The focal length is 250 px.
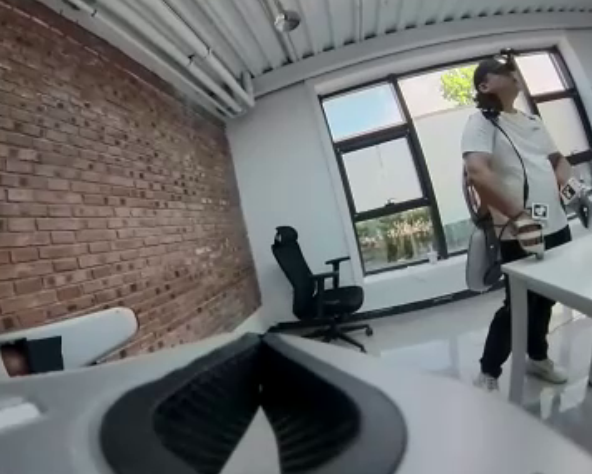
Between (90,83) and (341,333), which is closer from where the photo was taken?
(90,83)

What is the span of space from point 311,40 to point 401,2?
950 mm

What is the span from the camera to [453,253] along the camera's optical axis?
2.655 m

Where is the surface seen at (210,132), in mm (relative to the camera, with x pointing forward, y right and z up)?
(2301, -852, 1053)

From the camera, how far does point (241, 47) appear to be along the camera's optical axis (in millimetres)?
1969

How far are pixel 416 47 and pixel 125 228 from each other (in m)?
3.189

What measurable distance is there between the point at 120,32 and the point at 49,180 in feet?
3.399

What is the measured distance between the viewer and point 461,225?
2630 millimetres

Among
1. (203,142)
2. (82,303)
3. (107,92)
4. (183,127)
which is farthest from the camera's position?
(203,142)

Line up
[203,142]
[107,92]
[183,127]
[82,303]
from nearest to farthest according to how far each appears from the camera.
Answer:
[82,303]
[107,92]
[183,127]
[203,142]

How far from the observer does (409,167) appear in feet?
8.736

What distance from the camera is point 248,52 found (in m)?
2.076

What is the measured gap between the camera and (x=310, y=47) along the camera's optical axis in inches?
86.65

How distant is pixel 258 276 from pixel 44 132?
7.668 ft

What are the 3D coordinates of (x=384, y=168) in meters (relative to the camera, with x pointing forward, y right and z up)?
(2.712, 1.006, 0.745)

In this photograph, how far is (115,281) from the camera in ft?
3.413

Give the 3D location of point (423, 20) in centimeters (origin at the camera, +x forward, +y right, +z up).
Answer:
(200.8, 143.0, 223.1)

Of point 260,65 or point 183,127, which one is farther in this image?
point 260,65

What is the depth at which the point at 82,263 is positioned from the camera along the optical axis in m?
0.877

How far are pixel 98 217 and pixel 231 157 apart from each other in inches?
76.54

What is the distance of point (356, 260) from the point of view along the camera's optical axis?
2569mm

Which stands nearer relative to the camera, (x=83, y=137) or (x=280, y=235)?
(x=83, y=137)

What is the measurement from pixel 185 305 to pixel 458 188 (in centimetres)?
292.9
